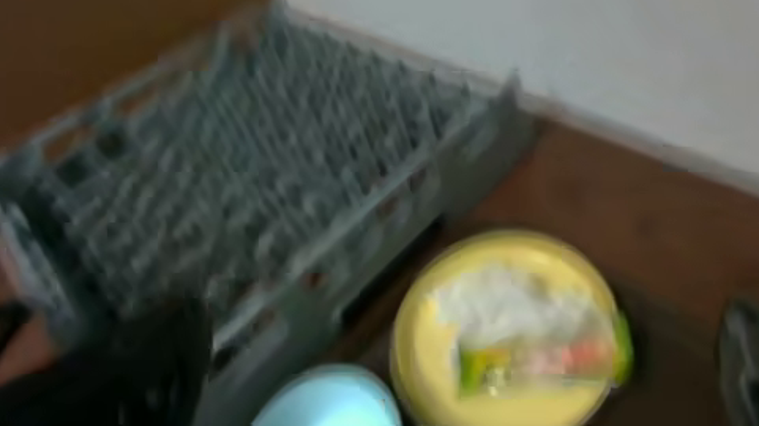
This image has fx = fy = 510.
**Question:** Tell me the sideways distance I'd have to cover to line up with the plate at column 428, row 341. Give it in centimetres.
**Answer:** Best guess: 2.7 cm left.

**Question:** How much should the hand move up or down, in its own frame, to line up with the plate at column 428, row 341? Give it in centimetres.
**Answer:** Move 26.9 cm down.

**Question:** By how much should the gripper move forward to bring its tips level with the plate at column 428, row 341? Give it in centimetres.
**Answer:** 26.8 cm ahead.

